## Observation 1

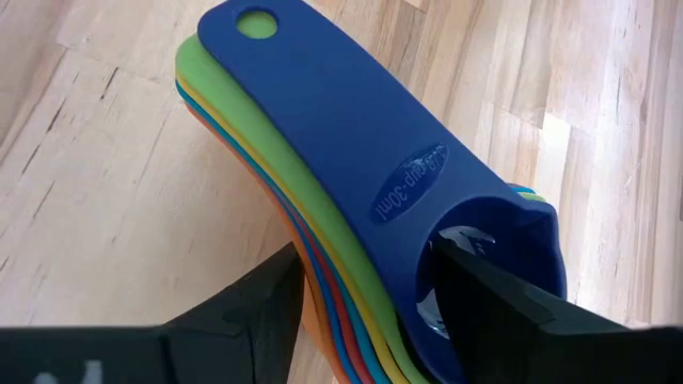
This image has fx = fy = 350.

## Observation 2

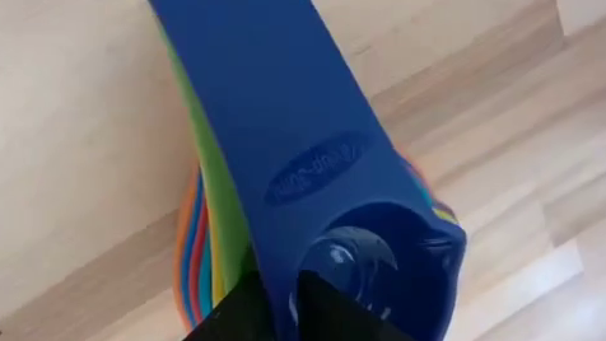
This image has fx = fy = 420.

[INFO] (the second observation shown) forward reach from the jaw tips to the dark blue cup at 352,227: 7 mm
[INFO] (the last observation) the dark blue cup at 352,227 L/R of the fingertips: right
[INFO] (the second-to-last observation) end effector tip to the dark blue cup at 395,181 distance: 36 mm
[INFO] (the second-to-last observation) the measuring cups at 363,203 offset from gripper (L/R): left: 5 mm
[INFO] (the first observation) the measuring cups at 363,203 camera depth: 78 mm
